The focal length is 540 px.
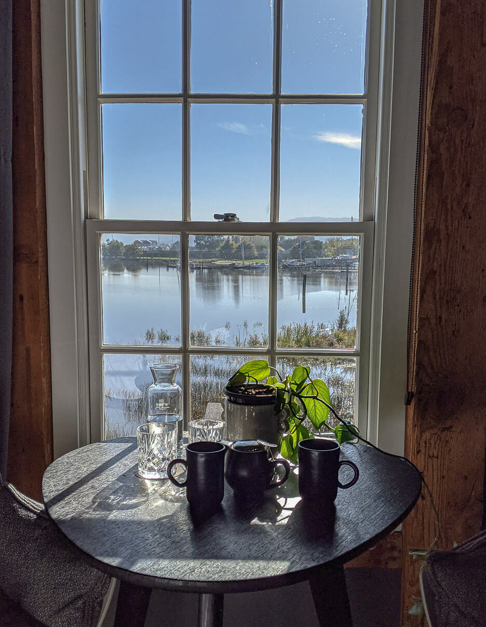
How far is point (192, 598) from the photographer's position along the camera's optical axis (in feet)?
5.64

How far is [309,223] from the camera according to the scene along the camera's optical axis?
1757mm

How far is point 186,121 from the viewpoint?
1755mm

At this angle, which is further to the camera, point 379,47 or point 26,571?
point 379,47

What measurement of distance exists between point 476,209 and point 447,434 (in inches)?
25.9

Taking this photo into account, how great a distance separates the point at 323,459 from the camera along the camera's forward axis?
1.05 metres

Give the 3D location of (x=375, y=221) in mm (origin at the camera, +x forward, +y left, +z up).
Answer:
(1730, -421, 291)

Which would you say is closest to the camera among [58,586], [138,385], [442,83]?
[58,586]

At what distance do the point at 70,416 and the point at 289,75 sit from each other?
130cm

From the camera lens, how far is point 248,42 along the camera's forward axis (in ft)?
5.67

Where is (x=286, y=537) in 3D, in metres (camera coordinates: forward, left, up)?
(0.96, -0.08, -0.40)

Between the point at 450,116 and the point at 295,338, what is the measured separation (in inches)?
31.3

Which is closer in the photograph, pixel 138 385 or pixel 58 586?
pixel 58 586

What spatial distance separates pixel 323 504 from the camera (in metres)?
1.07

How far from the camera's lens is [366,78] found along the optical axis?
1.72m

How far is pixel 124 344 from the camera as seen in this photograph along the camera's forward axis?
71.4 inches

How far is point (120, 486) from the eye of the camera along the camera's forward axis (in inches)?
47.0

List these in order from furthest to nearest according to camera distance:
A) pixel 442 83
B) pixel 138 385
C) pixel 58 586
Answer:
pixel 138 385, pixel 442 83, pixel 58 586

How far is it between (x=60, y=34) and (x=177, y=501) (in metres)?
1.42

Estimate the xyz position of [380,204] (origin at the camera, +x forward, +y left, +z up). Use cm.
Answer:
(171, -43, 34)

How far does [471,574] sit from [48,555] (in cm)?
91

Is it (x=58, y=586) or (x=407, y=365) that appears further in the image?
(x=407, y=365)

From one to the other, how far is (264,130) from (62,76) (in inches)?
25.4
